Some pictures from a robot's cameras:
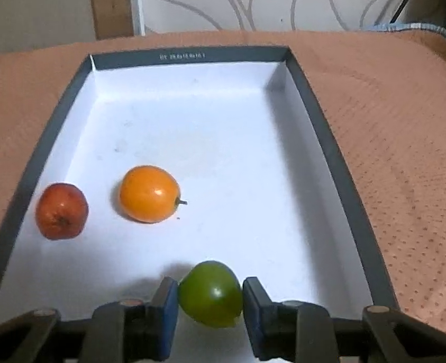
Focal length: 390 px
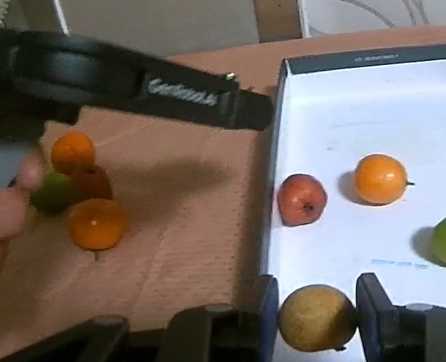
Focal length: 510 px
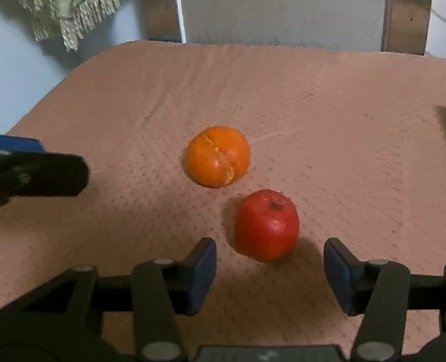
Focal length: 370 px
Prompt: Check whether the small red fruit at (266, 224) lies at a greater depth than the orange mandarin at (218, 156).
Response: No.

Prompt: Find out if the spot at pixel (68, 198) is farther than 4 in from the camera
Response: Yes.

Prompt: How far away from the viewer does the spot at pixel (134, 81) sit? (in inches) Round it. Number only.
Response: 14

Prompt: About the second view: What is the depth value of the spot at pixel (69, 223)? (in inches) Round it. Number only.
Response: 13

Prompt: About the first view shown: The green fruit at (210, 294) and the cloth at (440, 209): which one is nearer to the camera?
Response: green fruit

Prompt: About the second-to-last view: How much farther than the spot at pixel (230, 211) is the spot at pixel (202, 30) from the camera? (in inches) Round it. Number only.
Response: 12

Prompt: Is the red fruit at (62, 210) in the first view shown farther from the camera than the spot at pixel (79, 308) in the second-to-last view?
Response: No.

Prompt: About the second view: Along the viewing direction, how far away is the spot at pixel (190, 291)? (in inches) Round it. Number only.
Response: 12

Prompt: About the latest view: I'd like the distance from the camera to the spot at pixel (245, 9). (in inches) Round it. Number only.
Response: 18

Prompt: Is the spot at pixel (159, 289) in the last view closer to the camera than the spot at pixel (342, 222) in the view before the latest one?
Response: Yes.

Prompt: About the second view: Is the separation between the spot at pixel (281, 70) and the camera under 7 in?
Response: No.

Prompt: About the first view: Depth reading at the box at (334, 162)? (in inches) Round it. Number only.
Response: 9

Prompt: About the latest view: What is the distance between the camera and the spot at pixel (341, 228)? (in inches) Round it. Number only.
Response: 8

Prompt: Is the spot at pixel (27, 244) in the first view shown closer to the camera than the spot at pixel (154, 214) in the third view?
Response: Yes.

